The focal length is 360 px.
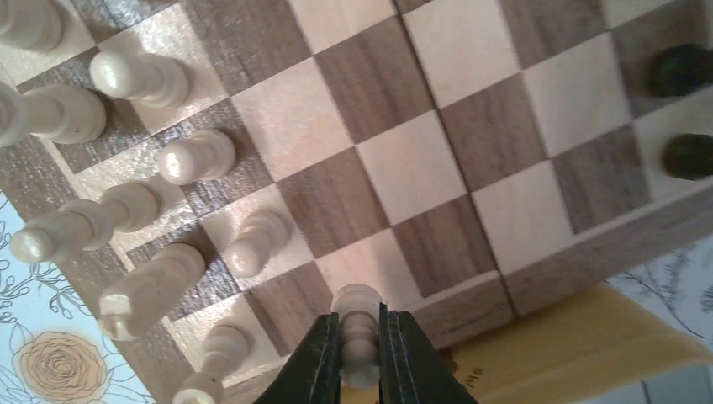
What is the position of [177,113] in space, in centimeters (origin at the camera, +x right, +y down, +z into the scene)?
(-5.8, -3.0, 11.6)

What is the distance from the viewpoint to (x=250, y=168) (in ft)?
0.396

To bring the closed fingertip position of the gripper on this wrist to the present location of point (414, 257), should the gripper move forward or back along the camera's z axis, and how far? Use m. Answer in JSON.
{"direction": "forward", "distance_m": 0.034}

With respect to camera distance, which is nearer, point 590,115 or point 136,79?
point 136,79

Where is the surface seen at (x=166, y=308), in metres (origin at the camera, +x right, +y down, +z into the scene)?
(-0.057, 0.030, 0.106)

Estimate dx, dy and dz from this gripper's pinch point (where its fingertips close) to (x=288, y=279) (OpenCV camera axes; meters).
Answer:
(-0.027, -0.007, 0.035)

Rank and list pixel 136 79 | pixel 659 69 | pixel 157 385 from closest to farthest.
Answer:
pixel 136 79, pixel 659 69, pixel 157 385

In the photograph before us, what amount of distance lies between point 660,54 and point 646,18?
12 millimetres

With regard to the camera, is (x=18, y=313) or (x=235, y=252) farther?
(x=18, y=313)

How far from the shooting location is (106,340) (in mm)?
163

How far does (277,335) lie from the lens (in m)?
0.136

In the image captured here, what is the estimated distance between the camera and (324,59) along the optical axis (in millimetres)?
112

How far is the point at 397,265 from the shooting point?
13.0 cm

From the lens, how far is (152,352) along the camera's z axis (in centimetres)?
13.7

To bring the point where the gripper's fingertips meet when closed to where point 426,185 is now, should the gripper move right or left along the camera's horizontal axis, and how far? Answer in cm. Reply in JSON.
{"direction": "right", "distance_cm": 2.1}

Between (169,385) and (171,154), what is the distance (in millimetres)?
100

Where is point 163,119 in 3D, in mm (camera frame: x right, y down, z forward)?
(-63, -28, 116)

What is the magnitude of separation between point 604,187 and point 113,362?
219mm

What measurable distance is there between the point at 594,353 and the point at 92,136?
176mm

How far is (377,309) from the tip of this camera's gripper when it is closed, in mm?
7

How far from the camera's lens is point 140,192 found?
118mm

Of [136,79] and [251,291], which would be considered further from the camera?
[251,291]

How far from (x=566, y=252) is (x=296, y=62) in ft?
0.377

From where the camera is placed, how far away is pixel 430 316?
0.136 metres

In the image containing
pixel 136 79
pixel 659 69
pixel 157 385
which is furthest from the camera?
pixel 157 385

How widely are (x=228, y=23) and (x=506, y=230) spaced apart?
114 millimetres

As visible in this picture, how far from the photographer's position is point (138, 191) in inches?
4.63
